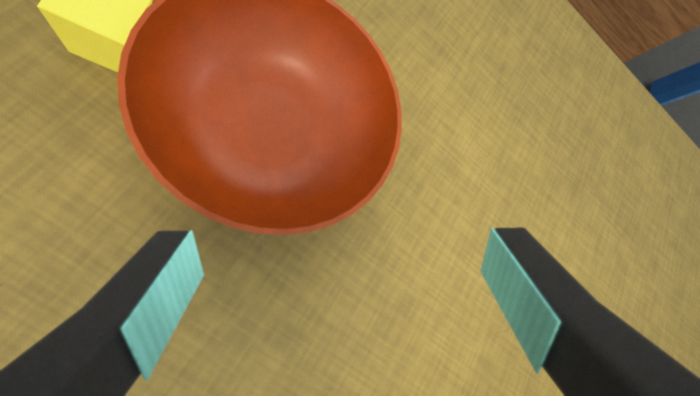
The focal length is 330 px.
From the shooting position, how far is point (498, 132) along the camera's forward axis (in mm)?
301

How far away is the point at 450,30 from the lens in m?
0.300

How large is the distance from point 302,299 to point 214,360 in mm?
58

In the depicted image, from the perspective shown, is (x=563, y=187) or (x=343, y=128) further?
(x=563, y=187)

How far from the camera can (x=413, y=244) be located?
248 mm

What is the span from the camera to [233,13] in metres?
0.199

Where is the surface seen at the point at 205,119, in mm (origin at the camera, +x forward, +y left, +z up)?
(204, 88, 48)

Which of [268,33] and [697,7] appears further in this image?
[697,7]

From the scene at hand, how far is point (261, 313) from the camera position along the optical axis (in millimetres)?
200

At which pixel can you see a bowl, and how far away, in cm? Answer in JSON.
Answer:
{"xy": [260, 110], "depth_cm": 21.8}

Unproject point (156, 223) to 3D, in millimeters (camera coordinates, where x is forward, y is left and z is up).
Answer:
(188, 109, -14)

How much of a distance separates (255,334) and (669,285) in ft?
1.400

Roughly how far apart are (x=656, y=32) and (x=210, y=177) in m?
1.696

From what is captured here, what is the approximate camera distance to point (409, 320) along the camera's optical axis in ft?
0.773

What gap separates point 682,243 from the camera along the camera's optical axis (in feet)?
1.236

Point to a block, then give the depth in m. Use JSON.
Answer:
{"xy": [94, 26], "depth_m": 0.160}

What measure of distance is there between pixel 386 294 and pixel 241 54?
0.611ft

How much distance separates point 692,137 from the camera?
1.756 metres

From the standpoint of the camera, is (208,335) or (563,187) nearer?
(208,335)
